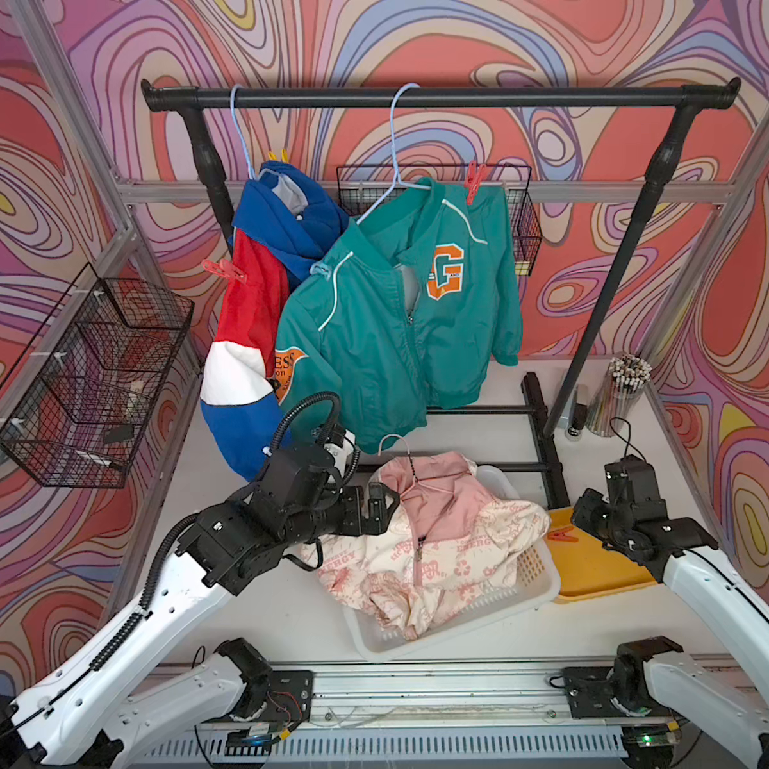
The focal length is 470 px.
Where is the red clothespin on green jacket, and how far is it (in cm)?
(475, 170), 91.1 cm
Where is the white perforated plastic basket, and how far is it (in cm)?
(533, 582), 82.7 cm
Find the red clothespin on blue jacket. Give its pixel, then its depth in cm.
(232, 272), 54.6 cm
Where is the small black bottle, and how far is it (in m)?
(579, 416), 1.051 m
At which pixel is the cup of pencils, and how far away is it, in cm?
(627, 376), 94.6 cm
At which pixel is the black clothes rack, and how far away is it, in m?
(550, 423), 0.999 m
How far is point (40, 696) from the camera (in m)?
0.396
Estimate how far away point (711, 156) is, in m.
0.885
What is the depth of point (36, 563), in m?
0.727
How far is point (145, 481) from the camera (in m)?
1.029
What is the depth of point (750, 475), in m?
0.896
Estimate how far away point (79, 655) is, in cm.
41.5
